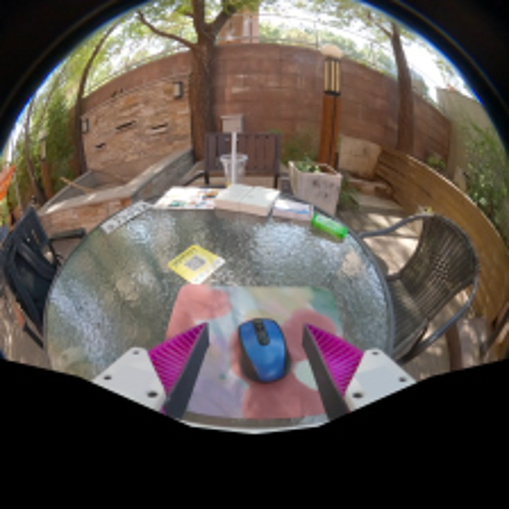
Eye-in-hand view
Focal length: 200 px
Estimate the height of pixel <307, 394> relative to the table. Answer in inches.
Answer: 0.0 inches.
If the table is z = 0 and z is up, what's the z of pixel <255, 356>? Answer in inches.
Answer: 1.4 inches.
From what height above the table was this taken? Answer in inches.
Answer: 10.0 inches.
